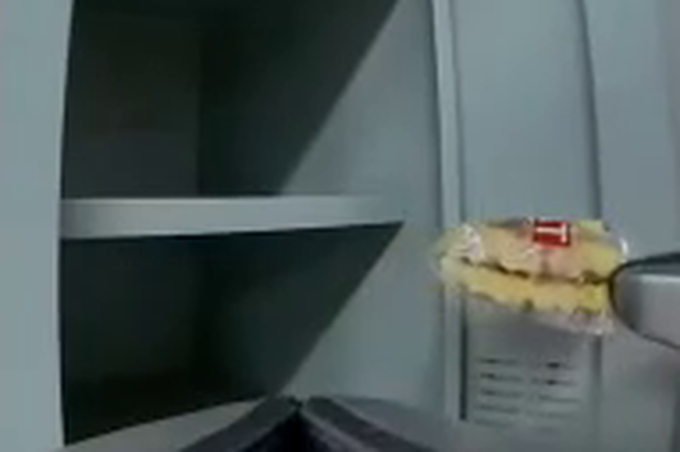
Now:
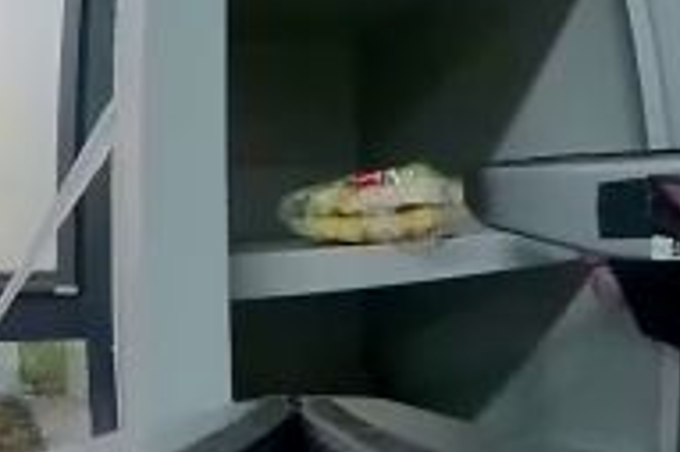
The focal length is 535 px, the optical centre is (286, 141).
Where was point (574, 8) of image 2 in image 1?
[392, 13]
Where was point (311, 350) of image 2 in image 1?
[140, 326]
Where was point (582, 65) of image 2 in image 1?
[393, 63]
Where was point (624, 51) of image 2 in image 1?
[428, 54]
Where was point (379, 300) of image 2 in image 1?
[210, 271]
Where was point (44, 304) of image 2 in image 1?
out of view
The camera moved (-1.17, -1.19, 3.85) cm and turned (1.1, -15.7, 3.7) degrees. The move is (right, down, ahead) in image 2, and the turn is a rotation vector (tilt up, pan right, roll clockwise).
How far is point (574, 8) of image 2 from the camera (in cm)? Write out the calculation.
In image 1: (392, 13)
Lens distortion: too large to triangulate
Depth by eye ~ 34.3 cm
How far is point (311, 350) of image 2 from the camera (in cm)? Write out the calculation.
In image 1: (140, 326)
Lens distortion: too large to triangulate
Depth by eye ~ 60.0 cm
